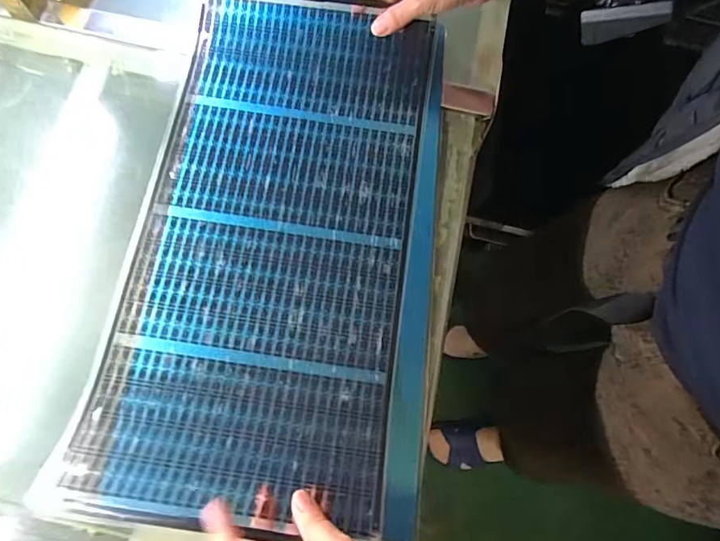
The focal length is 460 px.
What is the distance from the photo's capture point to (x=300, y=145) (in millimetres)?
458

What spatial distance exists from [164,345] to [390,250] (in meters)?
0.217

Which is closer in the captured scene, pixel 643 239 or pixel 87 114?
pixel 643 239

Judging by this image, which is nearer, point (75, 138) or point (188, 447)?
point (188, 447)

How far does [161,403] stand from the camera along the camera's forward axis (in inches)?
14.99

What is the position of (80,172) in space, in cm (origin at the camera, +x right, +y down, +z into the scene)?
(-27.1, -9.5, 43.9)

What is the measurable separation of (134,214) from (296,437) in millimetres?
254

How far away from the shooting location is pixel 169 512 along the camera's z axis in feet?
1.092

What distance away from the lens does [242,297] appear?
41.2 cm

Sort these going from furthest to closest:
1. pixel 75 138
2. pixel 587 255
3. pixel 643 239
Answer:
pixel 587 255 > pixel 75 138 > pixel 643 239

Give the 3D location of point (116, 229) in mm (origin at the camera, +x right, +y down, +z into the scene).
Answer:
(-228, -39, 425)

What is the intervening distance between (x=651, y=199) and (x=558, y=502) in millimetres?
913

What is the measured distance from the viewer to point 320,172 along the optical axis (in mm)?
452

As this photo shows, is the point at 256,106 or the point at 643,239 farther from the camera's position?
the point at 256,106

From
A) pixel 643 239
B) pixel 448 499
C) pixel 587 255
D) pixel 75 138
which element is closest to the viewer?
pixel 643 239

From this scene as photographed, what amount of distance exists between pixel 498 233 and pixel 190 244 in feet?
2.574

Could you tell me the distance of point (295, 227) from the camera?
43.4 centimetres

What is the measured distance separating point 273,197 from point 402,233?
0.421ft

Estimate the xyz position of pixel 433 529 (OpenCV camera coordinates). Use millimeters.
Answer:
(169, 597, 1086)

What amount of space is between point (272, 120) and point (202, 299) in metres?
0.194

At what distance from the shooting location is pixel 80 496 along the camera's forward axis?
33.8cm

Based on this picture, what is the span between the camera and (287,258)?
0.426 m

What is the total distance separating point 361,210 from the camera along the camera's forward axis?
0.443 m
